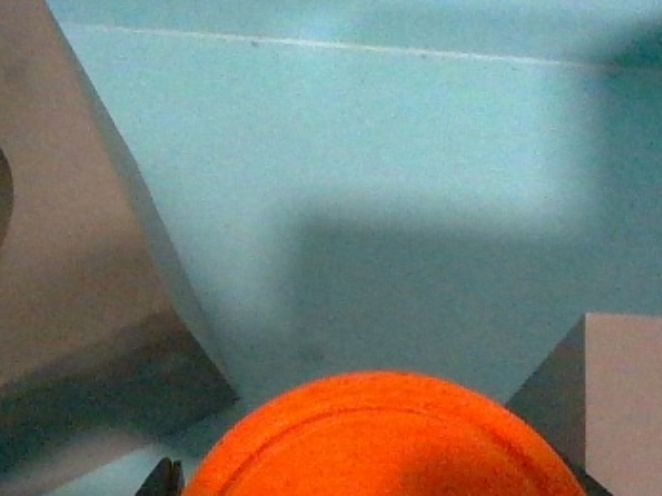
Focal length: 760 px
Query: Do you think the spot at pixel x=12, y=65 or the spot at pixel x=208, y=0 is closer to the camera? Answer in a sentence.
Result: Between the spot at pixel x=12, y=65 and the spot at pixel x=208, y=0, the one more in the foreground is the spot at pixel x=12, y=65.
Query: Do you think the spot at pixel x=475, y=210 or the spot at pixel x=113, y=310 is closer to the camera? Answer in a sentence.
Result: Between the spot at pixel x=475, y=210 and the spot at pixel x=113, y=310, the one more in the foreground is the spot at pixel x=113, y=310.
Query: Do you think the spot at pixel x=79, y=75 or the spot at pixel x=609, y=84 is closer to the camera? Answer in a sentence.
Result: Between the spot at pixel x=79, y=75 and the spot at pixel x=609, y=84, the one more in the foreground is the spot at pixel x=79, y=75.
